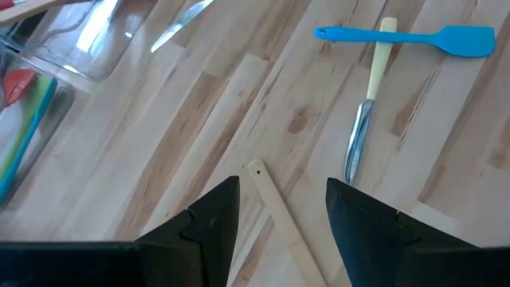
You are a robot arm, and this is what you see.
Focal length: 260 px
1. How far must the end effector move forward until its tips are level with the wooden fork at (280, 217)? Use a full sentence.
The approach-axis offset between the TCP and the wooden fork at (280, 217) is 6.3 inches.
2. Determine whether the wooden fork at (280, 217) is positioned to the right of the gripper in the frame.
Yes.
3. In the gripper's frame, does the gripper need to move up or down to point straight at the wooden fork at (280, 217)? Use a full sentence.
In gripper coordinates, the vertical direction toward the wooden fork at (280, 217) is down.
